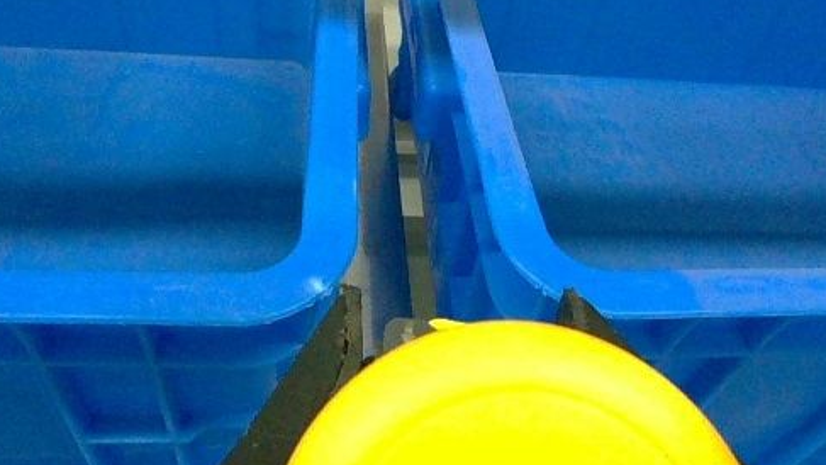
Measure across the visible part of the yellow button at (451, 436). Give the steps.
Actual size ≈ 4.4 cm
Edge pixels: (302, 436), (721, 436)
Size in the image = 721 - 302 = 419 px
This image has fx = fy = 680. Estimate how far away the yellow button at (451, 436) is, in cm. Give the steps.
Distance = focal length · actual size / size in the image = 680 · 4.4 / 419 = 7.1 cm
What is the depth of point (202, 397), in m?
0.204
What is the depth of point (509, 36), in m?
0.490
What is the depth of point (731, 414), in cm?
24.4
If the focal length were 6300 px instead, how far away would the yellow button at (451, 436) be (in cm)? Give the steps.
Distance = focal length · actual size / size in the image = 6300 · 4.4 / 419 = 66.2 cm
